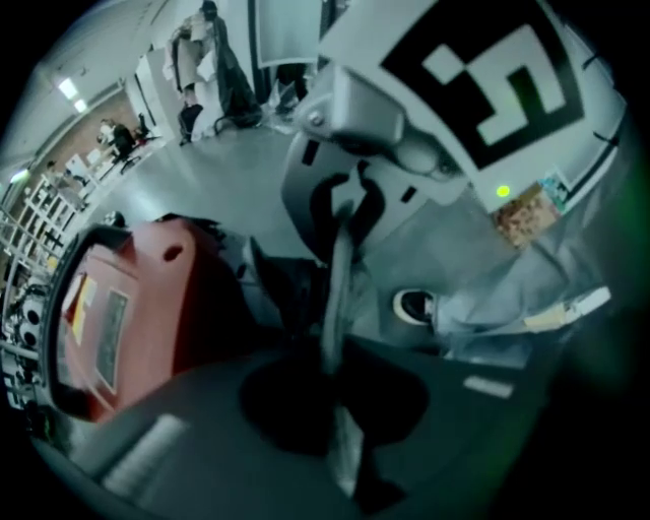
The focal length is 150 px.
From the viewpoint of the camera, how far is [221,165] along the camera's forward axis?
37.46 inches

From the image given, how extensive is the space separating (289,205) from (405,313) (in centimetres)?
48.3

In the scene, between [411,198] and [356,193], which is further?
[356,193]

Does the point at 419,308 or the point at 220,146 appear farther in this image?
the point at 220,146

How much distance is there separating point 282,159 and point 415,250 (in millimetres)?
1043

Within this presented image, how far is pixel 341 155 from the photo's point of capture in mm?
81

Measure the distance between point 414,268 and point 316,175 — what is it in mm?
605

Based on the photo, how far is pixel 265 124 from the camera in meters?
1.324

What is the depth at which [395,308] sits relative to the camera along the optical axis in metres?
0.462

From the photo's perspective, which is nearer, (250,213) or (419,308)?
(419,308)

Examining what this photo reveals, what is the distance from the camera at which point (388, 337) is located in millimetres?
427

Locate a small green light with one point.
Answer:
[503, 192]

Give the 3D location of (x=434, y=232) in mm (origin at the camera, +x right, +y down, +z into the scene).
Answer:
(552, -135, 686)

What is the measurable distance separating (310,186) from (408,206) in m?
0.069

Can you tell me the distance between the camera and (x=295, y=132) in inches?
48.42

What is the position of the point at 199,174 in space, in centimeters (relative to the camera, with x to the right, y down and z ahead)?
(-98.8, -65.7, 90.0)

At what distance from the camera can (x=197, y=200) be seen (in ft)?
2.474

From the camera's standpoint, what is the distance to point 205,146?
3.844ft
